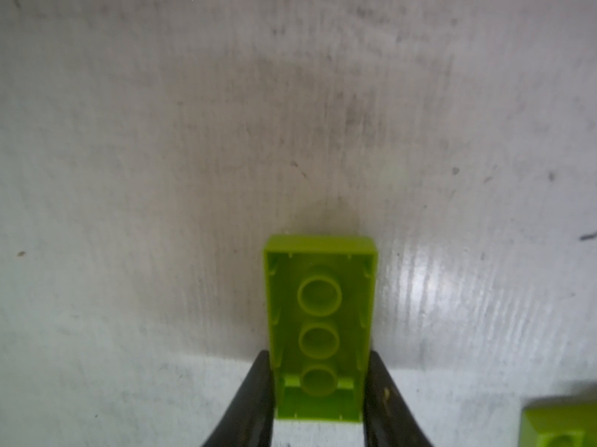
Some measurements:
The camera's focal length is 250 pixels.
**Camera-to-point at (168,23) range? Use centimeters.**
6.6 centimeters

**What's the depth of the point at (162,389) in this frame? Use centimeters.**
11.2 centimeters

**So how far away from us is the point at (333,427) in this picture? Use centimeters.**
10.9 centimeters

**Looking at this photo, what's the depth of the point at (452,231)? Use centimeters.**
7.5 centimeters

**Need to know the nearer one: the point at (34,332) or the point at (460,55).**
the point at (460,55)

**From where this photo was taken, how far away is the point at (245,300)? Use centimeters.**
9.2 centimeters

